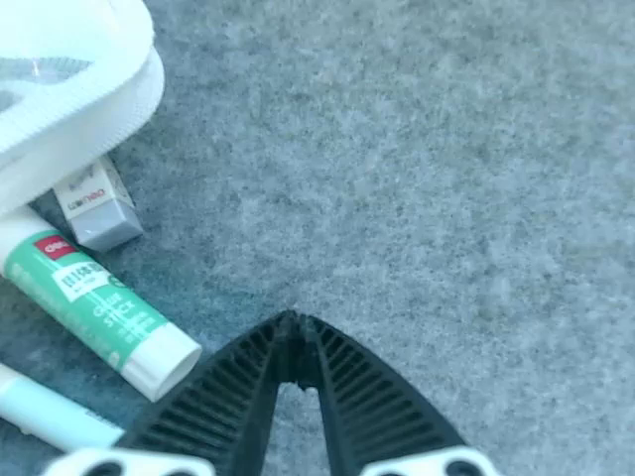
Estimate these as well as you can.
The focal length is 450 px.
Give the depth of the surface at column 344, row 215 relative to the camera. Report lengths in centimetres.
15.1 cm.
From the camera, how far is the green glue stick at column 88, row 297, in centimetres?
13.0 cm.
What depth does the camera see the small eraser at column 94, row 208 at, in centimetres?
13.7 cm.
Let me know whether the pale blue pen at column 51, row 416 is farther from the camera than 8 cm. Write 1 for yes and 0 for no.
1
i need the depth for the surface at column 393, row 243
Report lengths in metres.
0.149 m.
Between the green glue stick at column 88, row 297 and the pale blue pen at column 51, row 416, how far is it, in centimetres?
3.8 cm.
